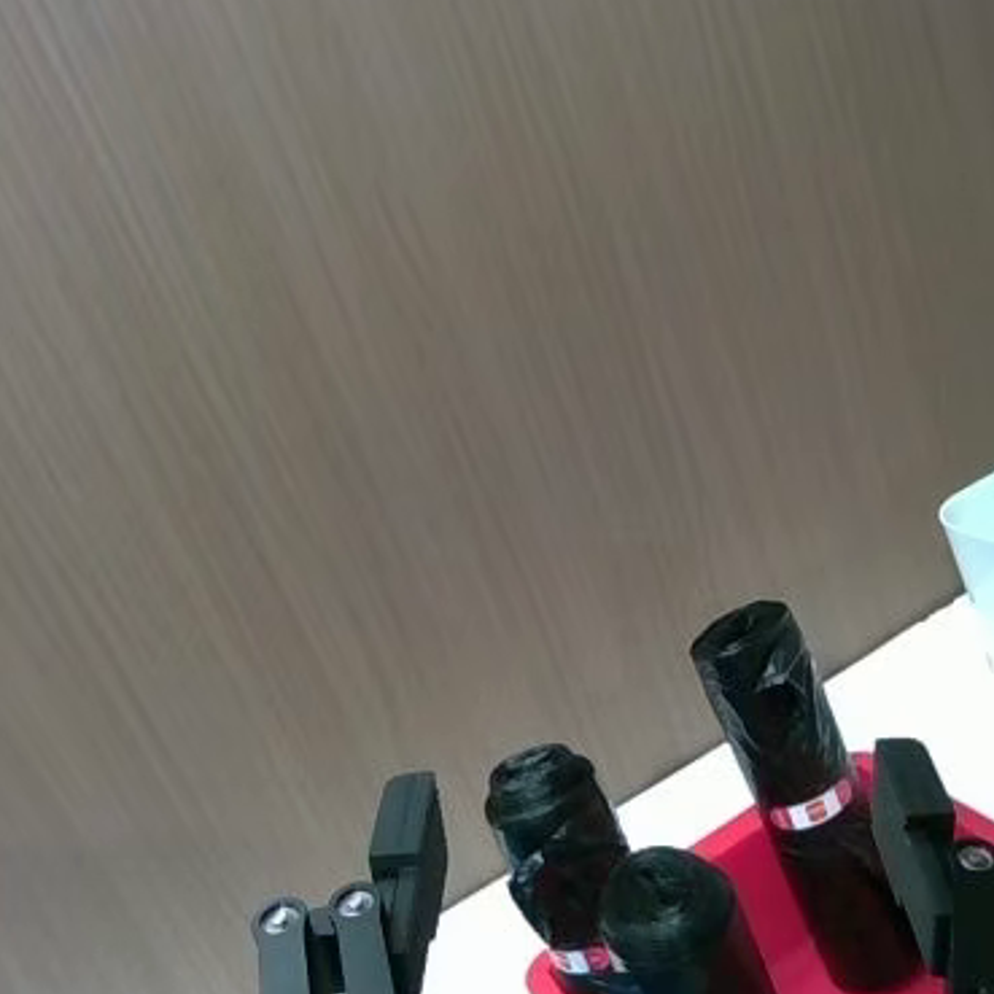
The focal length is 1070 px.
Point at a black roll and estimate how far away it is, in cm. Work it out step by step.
Position in the image: (677, 930)
Endpoints: (623, 962), (742, 913)
Span in the image = √((742 - 623)² + (962 - 913)²) = 129 px
True span ≈ 3.5 cm
Distance from the camera = focal length × true span / span in the image = 1070 × 3.5 / 129 = 29.0 cm
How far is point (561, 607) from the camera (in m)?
0.586
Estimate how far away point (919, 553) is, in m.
0.691
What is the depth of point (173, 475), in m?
0.492
